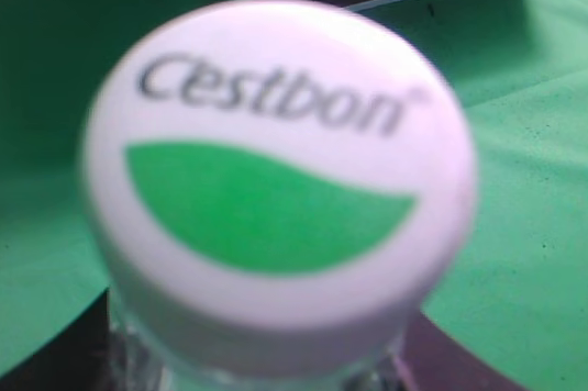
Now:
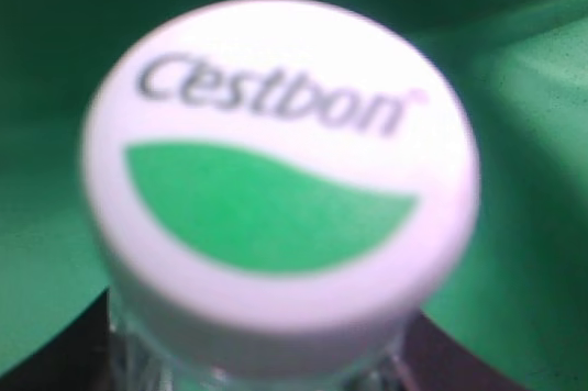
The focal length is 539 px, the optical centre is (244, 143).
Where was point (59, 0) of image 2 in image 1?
[65, 70]
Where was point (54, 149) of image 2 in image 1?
[54, 195]
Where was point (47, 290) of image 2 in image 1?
[42, 318]
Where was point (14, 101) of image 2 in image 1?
[22, 154]
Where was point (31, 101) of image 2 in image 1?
[36, 154]
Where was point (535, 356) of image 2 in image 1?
hidden
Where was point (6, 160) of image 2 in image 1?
[11, 204]
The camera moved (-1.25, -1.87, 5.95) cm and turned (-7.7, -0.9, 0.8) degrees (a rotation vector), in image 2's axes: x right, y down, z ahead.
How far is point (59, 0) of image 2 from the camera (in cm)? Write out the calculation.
Match in image 1: (65, 70)
Lens distortion: small
Corrected for the turn = (65, 70) rotated by (7.7, 0.9, -0.8) degrees = (68, -2)
Shift in x = 68 - 59 = 9 px, too small to triangulate
Depth by eye ≈ 42.2 cm
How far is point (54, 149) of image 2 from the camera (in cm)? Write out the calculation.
Match in image 1: (54, 195)
Lens distortion: small
Corrected for the turn = (54, 195) rotated by (7.7, 0.9, -0.8) degrees = (64, 125)
Shift in y = 125 - 149 = -24 px
Pixels from centre = 125 - 143 = -18 px
Depth = (focal length · move down - pixels from centre · move ahead) / shift = (539 · (-1.87) - (-18) · 5.95) / (-24) = (-1007.93 - (-107.1)) / (-24) = -900.83 / (-24) = 37.5 cm
